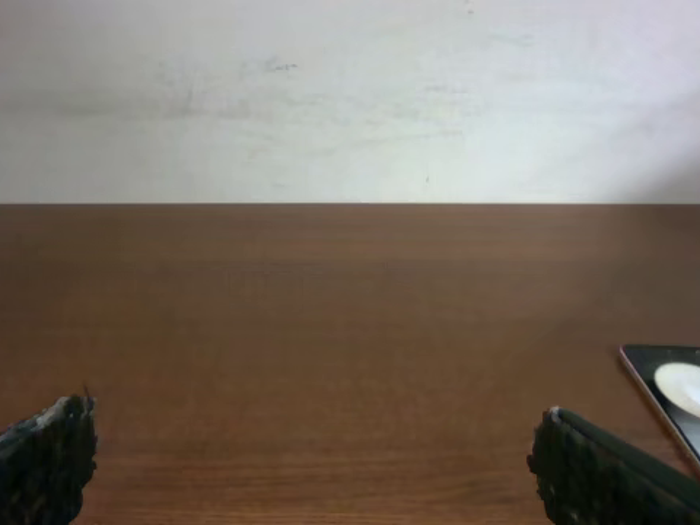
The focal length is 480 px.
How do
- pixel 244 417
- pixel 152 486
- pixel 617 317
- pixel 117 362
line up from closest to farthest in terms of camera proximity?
1. pixel 152 486
2. pixel 244 417
3. pixel 117 362
4. pixel 617 317

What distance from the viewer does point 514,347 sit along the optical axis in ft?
1.268

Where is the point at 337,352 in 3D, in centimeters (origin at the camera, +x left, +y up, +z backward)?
(1.0, -7.1, -37.5)

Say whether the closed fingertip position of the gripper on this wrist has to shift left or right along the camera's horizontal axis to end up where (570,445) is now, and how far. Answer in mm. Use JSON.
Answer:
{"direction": "right", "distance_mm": 47}

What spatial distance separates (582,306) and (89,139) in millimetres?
583

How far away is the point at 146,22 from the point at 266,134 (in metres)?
0.177

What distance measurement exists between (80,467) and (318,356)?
28.7cm

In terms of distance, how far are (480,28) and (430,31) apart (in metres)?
0.055

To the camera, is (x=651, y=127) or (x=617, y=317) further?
(x=651, y=127)

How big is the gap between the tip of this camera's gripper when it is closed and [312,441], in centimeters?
22.0

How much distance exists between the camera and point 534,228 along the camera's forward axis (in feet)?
1.903

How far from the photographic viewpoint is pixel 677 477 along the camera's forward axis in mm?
69

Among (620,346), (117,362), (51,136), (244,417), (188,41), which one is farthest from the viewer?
(51,136)

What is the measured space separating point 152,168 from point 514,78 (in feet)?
1.495

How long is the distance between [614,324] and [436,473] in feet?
0.764

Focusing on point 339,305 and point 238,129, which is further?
point 238,129

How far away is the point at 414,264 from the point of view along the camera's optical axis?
0.500 meters

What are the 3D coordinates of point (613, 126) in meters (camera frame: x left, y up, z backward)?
(-0.322, 0.168, -0.597)

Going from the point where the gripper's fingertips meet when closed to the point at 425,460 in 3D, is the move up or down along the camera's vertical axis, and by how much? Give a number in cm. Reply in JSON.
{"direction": "down", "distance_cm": 8.7}

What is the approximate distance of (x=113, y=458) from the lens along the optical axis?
28.1cm

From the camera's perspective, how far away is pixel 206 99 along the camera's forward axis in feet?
1.820

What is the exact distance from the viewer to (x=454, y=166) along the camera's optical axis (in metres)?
0.615

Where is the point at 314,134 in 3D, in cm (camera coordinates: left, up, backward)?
(4.5, 15.8, -58.5)

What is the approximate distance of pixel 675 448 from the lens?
306 millimetres

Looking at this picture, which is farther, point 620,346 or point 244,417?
point 620,346

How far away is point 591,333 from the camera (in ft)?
1.335

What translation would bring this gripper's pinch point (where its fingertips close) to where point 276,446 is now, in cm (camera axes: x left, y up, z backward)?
(4.0, -8.2, -20.0)
